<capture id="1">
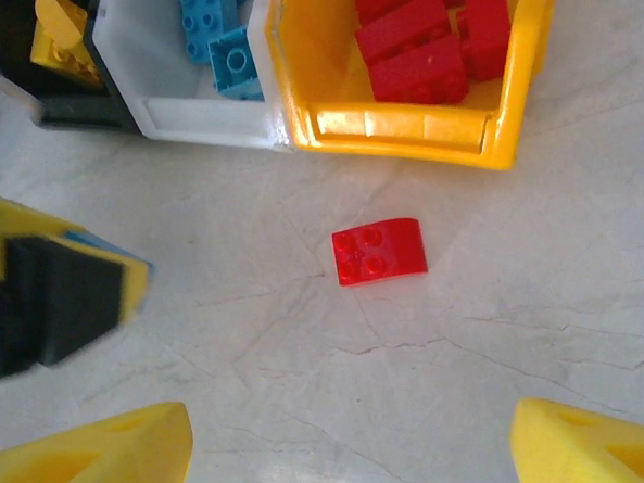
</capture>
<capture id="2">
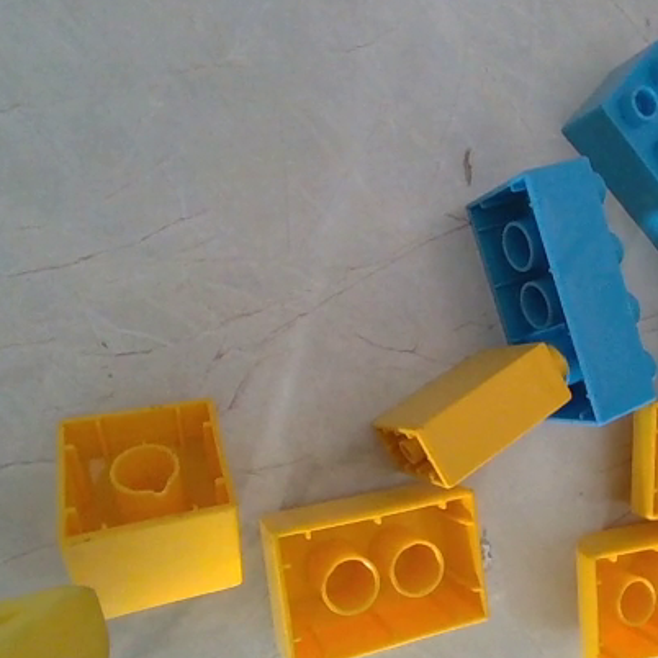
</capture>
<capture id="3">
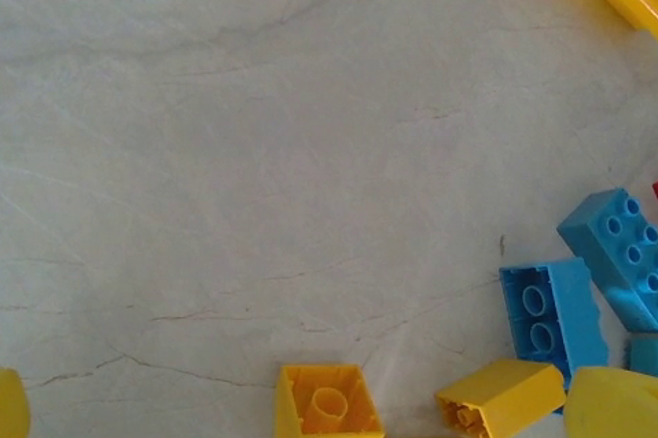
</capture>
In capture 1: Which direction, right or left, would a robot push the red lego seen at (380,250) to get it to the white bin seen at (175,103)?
left

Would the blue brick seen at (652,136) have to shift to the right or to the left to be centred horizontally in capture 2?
left

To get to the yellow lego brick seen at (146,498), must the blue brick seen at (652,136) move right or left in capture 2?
left

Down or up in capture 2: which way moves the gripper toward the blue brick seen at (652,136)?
up

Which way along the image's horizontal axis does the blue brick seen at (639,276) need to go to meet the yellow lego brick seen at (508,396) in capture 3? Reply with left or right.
left

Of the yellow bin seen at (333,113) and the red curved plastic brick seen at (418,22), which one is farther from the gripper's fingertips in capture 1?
red curved plastic brick

